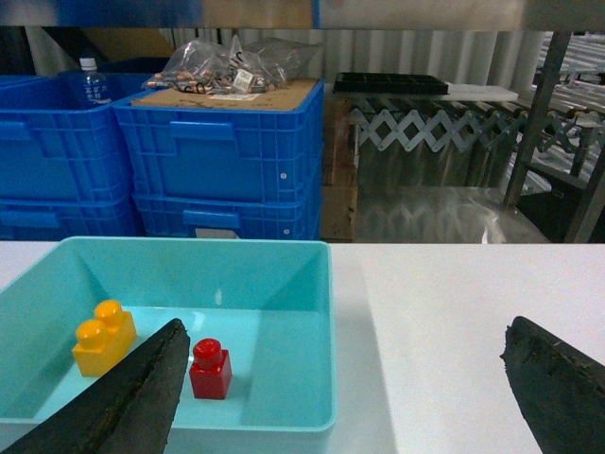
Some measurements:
### Estimate the vertical offset, in the gripper frame, from the end-effector axis to the red block at <210, 370>. Roughly is fine.
21 cm down

### how much do we shift the wrist sideways to center the fingers on the blue box at <285, 313>
Roughly is fine.
4 cm left

### am i left of the red block at <210, 370>
Reply YES or NO.
NO

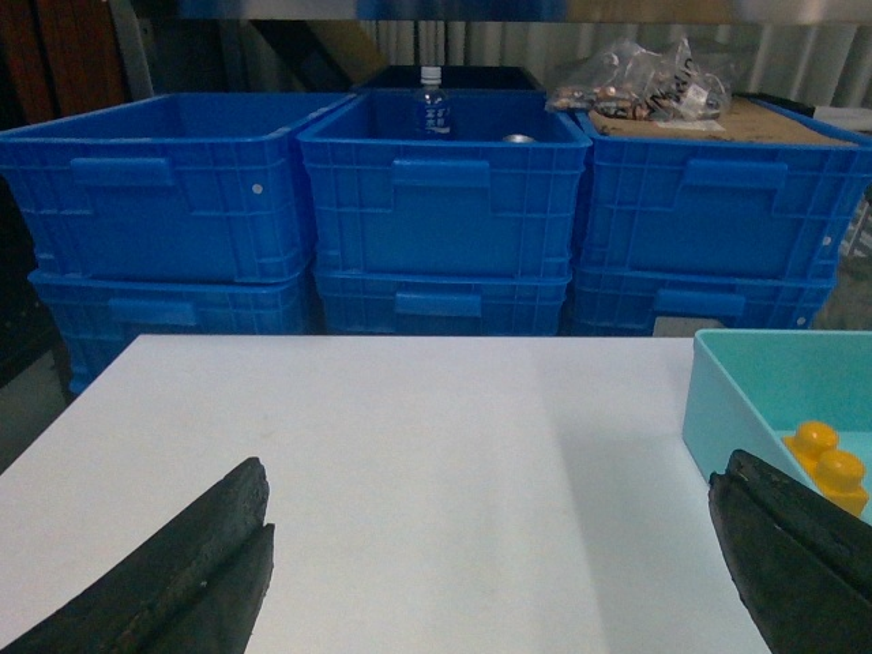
### how much do we shift the wrist sideways to center the fingers on the blue box at <736, 395>
Roughly is fine.
19 cm right

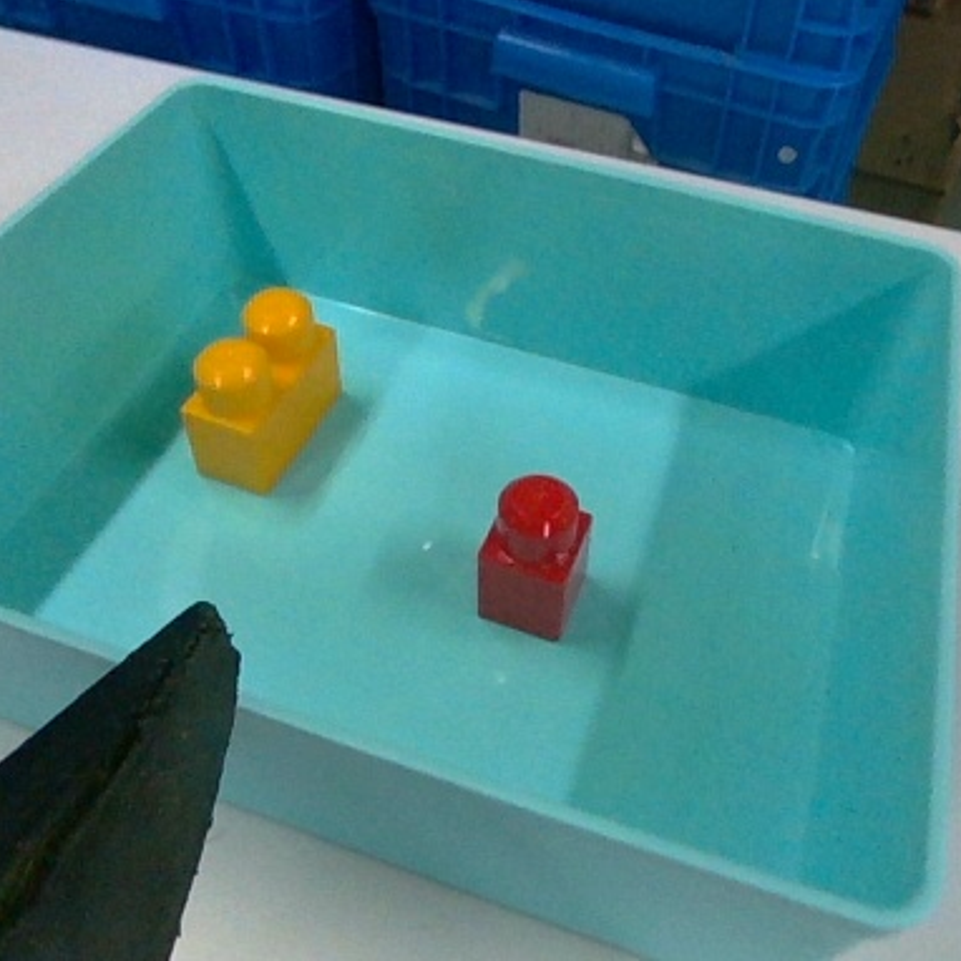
### how much do we shift the wrist sideways to center the fingers on the blue box at <416, 796>
Roughly is fine.
4 cm left

